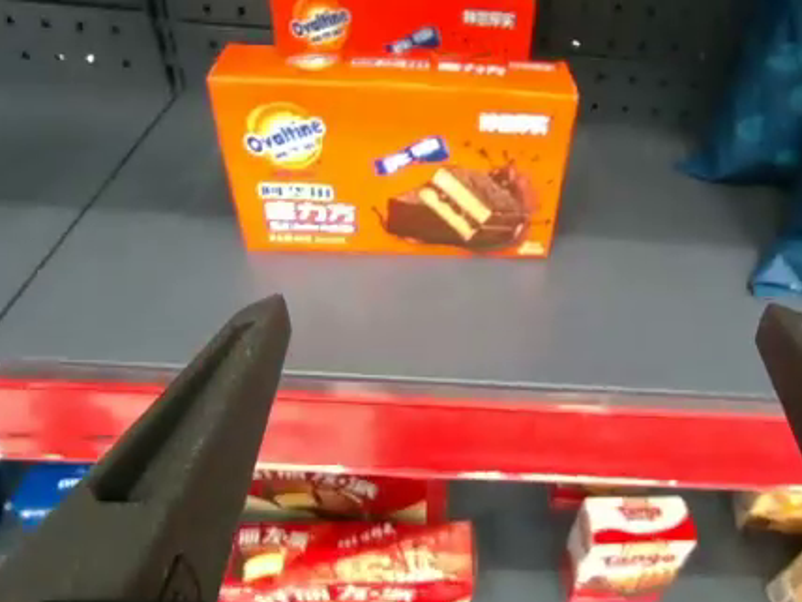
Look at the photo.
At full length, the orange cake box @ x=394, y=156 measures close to 181 millimeters.
